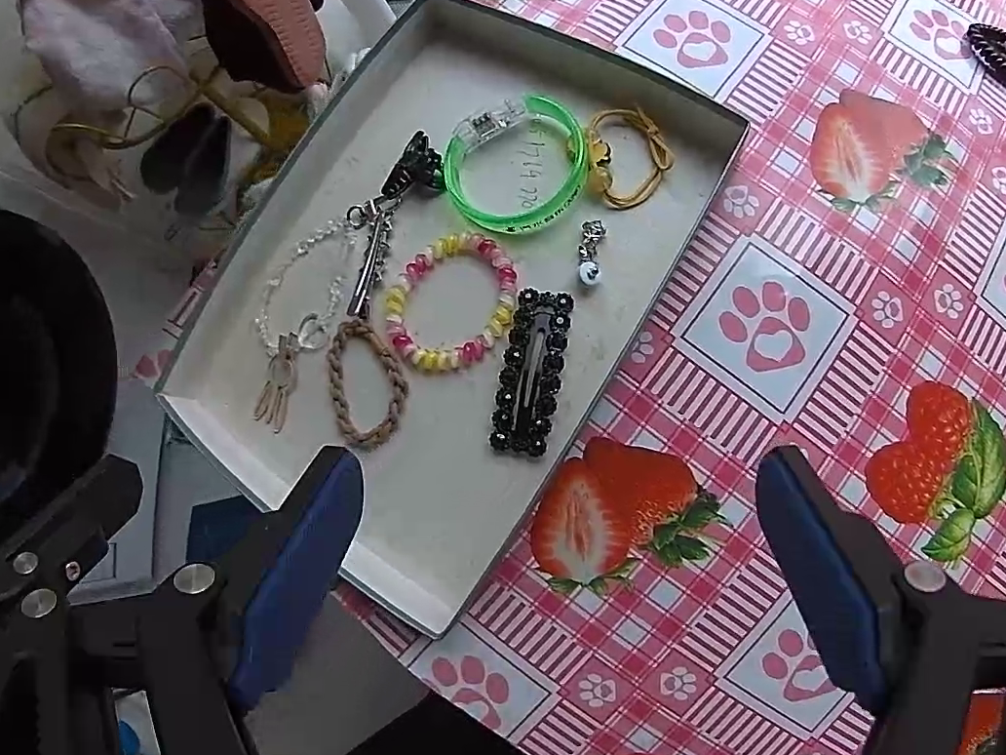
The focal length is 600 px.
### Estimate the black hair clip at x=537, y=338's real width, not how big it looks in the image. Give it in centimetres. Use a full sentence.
Width-wise, the black hair clip at x=537, y=338 comes in at 2.8cm.

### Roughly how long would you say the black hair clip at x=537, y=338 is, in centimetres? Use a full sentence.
Taking its longest dimension, the black hair clip at x=537, y=338 measures about 7.9cm.

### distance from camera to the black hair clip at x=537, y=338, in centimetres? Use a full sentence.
The black hair clip at x=537, y=338 sits 29.4cm from the camera.

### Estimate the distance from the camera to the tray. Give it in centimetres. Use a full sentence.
Relative to the camera, the tray sits at a depth of 28.3cm.

